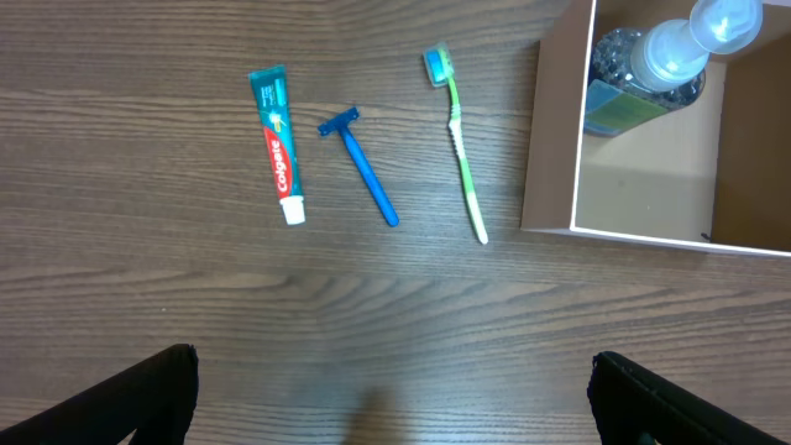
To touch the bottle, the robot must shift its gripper 166 mm to the right, 42 mm up and 208 mm forward.
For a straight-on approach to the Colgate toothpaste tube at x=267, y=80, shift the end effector 118 mm to the left and 28 mm up.
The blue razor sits 301 mm from the gripper's fingertips.
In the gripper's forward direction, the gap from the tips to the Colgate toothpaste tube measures 315 mm.
